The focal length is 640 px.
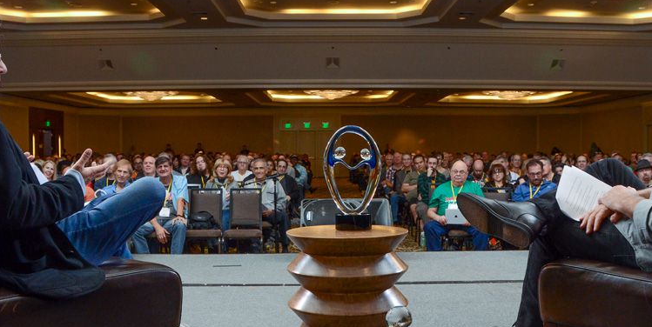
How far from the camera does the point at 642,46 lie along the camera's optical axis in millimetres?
13498

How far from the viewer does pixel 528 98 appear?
64.9ft

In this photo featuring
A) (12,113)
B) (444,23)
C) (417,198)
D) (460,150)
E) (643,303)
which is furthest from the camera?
(460,150)

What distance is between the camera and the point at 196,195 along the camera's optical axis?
6.19 m

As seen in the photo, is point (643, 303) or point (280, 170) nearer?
point (643, 303)

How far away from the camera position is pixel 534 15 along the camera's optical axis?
12.6 m

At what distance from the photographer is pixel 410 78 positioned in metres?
13.6

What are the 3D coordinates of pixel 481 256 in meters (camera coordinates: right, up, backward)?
(1.13, -0.67, -4.61)

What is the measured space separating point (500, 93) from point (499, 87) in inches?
174

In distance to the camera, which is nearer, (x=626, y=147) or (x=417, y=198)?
(x=417, y=198)

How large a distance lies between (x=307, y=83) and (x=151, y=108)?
9.11 metres

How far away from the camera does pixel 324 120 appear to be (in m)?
21.1

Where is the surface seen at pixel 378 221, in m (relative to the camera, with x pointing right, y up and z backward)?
(0.27, -0.30, -3.33)

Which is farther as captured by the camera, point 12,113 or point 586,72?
point 12,113

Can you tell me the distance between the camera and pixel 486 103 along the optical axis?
67.4 ft

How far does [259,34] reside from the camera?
510 inches

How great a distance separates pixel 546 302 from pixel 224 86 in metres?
12.5

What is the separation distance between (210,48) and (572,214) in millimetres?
11944

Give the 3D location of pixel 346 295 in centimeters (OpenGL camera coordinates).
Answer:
(6, -41, -197)

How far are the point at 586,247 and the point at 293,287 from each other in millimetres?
1863

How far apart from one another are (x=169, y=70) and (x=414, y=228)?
24.2ft

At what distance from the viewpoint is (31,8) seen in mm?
12195

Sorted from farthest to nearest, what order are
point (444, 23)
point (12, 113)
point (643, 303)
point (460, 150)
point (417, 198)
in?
point (460, 150)
point (12, 113)
point (444, 23)
point (417, 198)
point (643, 303)
